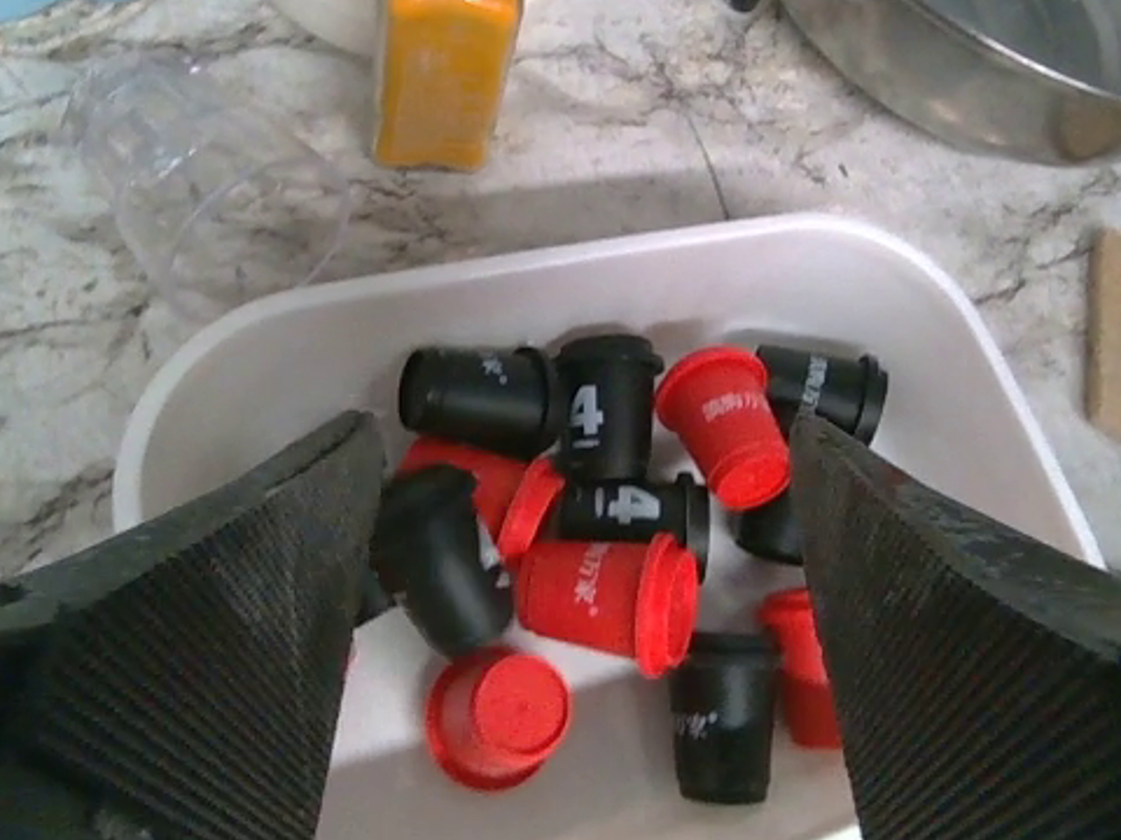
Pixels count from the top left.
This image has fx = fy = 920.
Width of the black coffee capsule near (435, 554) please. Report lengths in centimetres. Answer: I'd estimate 2.9 cm.
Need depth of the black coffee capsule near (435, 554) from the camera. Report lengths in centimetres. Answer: Maybe 22.3 cm.
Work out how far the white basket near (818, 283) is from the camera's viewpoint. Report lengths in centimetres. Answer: 30.5 cm.
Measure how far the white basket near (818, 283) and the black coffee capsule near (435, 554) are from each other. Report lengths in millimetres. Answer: approx 156 mm
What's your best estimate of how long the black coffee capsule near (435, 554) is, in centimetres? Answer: 4.6 cm end to end.
